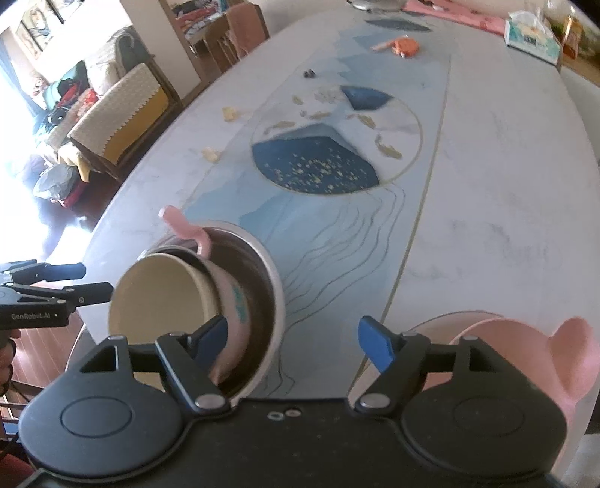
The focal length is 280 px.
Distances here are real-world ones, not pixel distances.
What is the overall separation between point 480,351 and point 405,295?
184 millimetres

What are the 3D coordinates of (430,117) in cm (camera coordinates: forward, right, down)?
(34.7, 20.5, -20.4)

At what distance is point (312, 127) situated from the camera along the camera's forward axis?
38.5cm

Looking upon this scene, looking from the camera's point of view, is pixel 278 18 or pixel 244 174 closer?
pixel 244 174

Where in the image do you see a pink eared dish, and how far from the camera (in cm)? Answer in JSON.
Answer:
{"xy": [525, 338], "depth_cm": 16.2}

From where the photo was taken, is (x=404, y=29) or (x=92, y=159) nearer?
(x=404, y=29)

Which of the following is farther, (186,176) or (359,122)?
(186,176)

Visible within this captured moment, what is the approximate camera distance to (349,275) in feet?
0.90

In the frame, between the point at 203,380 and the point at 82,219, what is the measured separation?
240.4cm

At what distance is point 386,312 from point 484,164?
24.1cm

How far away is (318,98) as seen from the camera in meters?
0.42

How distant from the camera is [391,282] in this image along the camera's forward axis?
0.857 ft

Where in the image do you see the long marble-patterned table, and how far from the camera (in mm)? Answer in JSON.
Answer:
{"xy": [506, 169], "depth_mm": 281}

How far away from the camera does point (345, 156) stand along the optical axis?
1.132 feet

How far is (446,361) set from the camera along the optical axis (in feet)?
0.26

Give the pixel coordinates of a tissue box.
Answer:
[532, 36]

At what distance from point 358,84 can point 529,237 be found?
0.37 meters

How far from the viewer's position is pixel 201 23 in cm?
245.1

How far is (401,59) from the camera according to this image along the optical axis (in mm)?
436

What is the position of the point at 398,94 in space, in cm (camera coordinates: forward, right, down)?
(38.4, 17.2, -26.3)
